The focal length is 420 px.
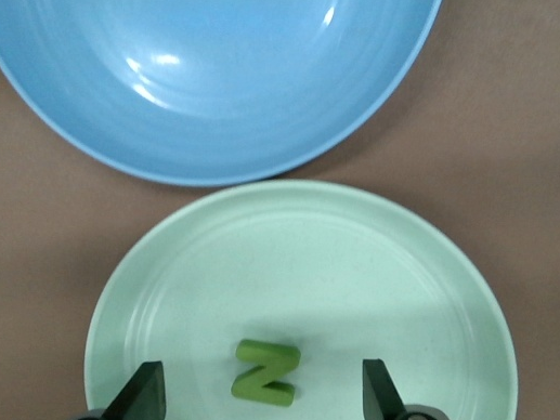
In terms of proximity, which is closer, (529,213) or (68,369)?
(529,213)

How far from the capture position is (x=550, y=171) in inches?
7.51

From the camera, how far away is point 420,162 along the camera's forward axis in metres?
0.197

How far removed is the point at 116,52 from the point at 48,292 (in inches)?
5.16

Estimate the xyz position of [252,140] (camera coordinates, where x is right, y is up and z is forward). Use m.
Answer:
(-0.012, 0.031, 0.190)

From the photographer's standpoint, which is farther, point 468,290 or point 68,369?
point 68,369

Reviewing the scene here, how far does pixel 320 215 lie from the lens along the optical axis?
0.634 feet

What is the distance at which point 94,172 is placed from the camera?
21.4cm

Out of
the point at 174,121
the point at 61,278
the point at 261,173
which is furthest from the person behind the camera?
the point at 61,278

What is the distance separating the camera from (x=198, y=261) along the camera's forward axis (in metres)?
0.205

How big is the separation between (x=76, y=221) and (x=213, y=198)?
0.088 meters

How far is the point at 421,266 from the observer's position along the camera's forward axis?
0.191 meters

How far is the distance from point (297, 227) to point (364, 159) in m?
0.046

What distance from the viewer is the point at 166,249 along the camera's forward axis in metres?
0.196

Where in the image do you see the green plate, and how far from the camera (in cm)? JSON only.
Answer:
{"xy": [301, 317], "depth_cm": 20.7}

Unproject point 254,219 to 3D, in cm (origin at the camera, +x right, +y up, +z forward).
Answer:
(-1.2, -0.4, 19.7)

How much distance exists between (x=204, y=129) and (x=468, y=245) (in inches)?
5.41

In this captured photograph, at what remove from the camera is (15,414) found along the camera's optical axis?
240mm
